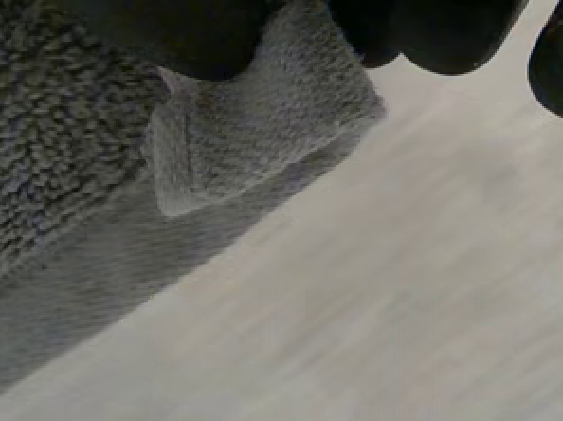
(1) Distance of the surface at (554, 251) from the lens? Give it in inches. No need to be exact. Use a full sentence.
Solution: The depth of the surface at (554, 251) is 22 in.
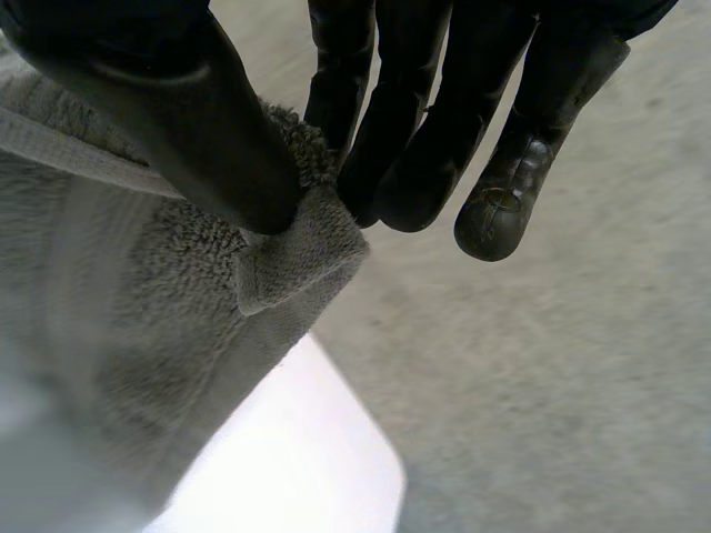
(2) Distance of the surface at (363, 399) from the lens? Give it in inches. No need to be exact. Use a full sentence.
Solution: The depth of the surface at (363, 399) is 29 in.
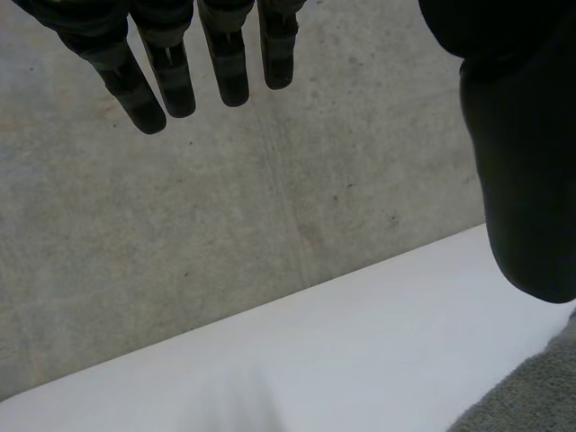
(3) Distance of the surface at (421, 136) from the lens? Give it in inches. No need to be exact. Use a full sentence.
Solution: The depth of the surface at (421, 136) is 29 in.
